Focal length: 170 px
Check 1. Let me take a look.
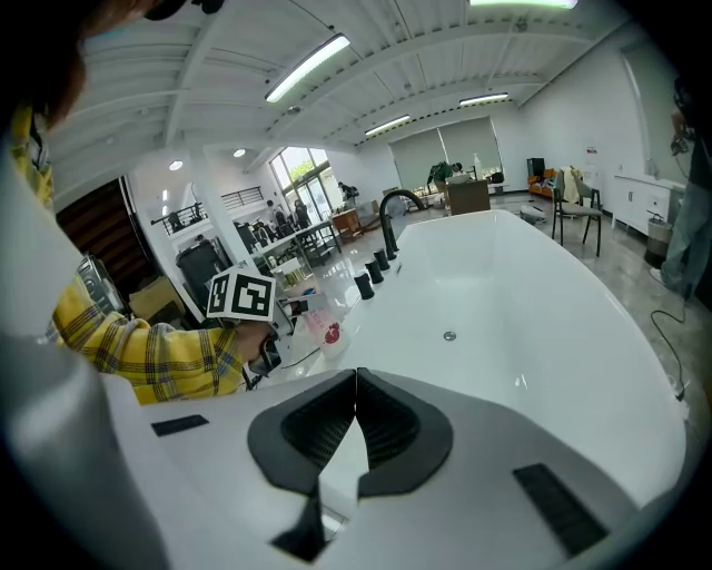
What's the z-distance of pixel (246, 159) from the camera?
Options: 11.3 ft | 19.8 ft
19.8 ft
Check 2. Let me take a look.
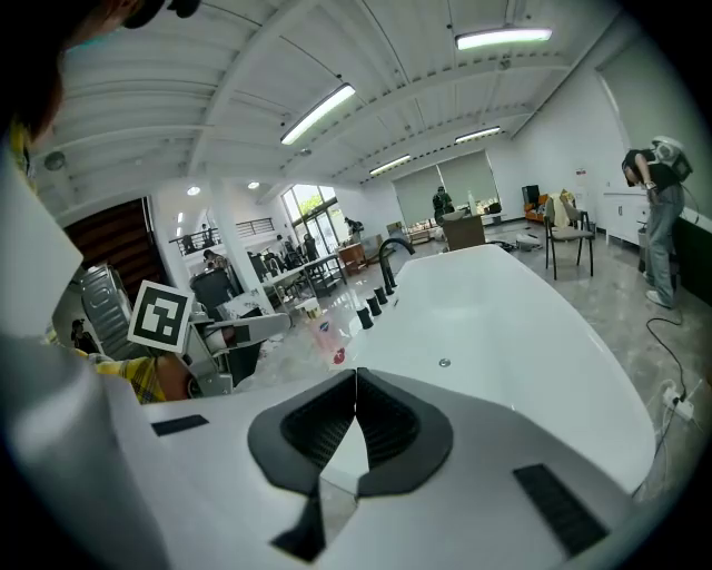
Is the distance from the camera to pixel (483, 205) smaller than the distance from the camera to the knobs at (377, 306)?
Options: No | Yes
No
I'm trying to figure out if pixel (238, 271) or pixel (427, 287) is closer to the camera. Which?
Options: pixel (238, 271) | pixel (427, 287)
pixel (427, 287)
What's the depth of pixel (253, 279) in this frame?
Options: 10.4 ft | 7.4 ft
7.4 ft
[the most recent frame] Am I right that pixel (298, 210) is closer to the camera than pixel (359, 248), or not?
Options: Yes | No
No
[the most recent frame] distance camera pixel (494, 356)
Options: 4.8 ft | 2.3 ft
2.3 ft
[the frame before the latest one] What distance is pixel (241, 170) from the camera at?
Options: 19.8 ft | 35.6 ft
19.8 ft
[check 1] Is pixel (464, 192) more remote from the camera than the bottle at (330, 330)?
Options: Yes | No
Yes
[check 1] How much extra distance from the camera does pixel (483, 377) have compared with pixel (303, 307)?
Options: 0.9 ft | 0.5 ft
0.9 ft
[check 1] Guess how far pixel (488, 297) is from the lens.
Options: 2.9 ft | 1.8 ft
2.9 ft
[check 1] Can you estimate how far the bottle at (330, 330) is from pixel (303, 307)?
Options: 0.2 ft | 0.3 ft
0.3 ft
